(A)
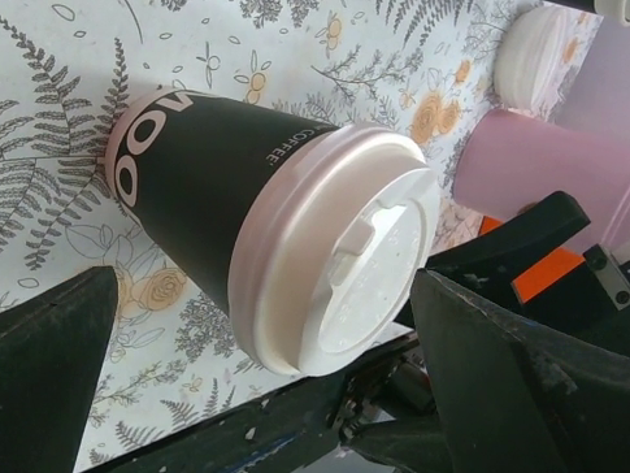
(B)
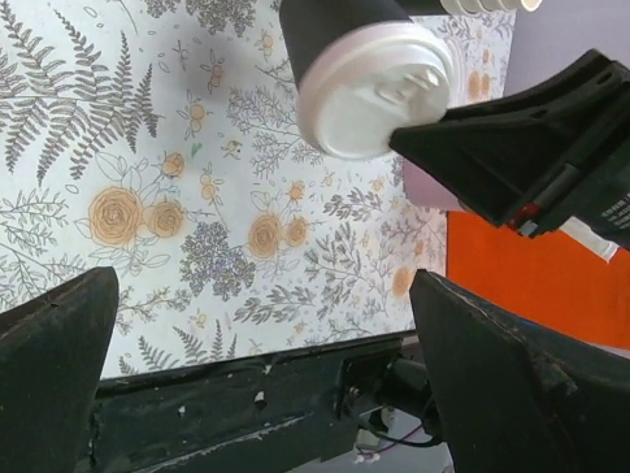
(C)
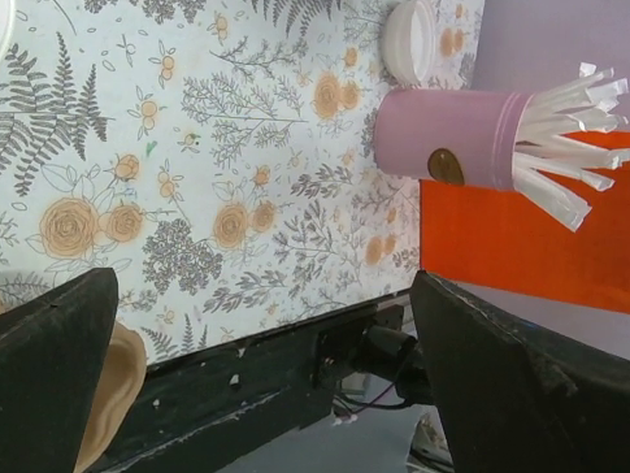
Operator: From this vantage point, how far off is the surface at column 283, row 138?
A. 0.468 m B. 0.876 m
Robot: A
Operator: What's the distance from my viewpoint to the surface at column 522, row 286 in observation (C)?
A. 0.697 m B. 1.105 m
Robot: A
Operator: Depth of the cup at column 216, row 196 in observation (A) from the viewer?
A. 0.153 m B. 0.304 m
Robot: A
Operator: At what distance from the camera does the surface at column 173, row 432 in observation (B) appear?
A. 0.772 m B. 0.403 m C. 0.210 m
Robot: B
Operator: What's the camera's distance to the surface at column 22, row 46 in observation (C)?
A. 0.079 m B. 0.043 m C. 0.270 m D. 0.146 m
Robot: C
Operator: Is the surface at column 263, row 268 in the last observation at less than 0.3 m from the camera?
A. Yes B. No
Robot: B
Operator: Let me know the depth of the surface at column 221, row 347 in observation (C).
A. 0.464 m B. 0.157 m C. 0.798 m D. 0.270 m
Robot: A
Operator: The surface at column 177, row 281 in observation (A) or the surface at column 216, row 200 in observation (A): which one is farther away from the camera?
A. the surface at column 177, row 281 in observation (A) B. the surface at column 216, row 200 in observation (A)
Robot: A
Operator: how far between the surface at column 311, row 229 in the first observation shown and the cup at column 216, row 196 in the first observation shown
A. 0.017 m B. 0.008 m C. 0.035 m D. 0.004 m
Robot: C
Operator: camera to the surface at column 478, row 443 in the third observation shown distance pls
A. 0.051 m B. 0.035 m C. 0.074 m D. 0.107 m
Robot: D
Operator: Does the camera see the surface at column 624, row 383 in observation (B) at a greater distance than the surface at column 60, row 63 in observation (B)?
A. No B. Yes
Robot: A
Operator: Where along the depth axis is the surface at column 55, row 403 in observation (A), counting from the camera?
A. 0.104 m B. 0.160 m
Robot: A
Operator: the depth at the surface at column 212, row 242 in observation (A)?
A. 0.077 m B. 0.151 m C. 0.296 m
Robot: B
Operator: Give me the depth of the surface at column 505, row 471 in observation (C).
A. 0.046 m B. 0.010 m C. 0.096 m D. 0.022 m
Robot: C
